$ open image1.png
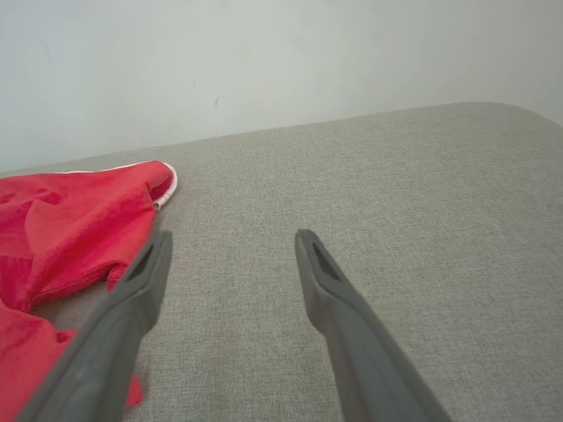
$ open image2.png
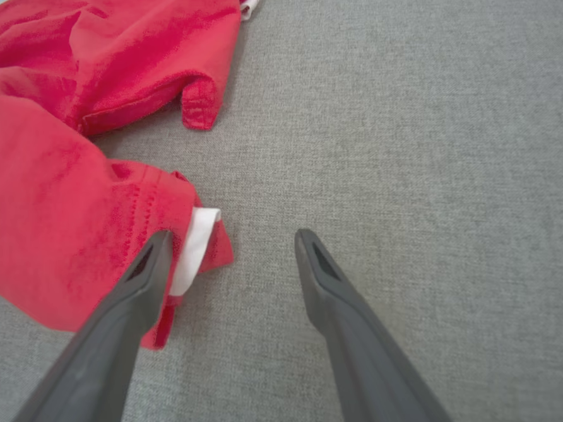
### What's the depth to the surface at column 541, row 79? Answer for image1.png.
0.547 m.

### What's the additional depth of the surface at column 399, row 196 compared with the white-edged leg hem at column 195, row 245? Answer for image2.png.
0.024 m.

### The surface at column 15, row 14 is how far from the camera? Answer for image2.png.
0.202 m.

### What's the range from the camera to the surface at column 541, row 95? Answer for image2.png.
0.140 m.

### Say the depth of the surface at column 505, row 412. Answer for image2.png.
0.099 m.

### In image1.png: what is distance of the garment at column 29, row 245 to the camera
0.200 m.

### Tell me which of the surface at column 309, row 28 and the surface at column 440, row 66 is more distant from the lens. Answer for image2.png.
The surface at column 309, row 28.

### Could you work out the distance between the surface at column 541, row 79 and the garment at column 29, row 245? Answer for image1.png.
0.745 m.

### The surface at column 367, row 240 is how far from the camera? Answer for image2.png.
0.122 m.

